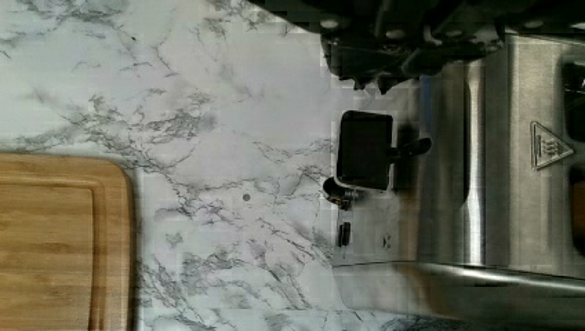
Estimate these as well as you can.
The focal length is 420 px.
Query: Find the distance between the surface at (x=345, y=272) and the camera. (Unit: cm) Roughly is fine. Number only.
Result: 28
Query: The surface at (x=560, y=57) or the surface at (x=40, y=138), which one's closer?
Result: surface at (x=560, y=57)
Query: Estimate the real-world distance between the black lever seen at (x=363, y=159) and the surface at (x=64, y=189). (Unit: cm) Roughly is fine. Number only.
Result: 23
Query: Depth of the black lever seen at (x=363, y=159) from the viewer? (Unit: cm) Roughly is fine. Number only.
Result: 20
Query: Depth estimate for the surface at (x=275, y=244), please. (Unit: cm) Roughly is fine. Number only.
Result: 34
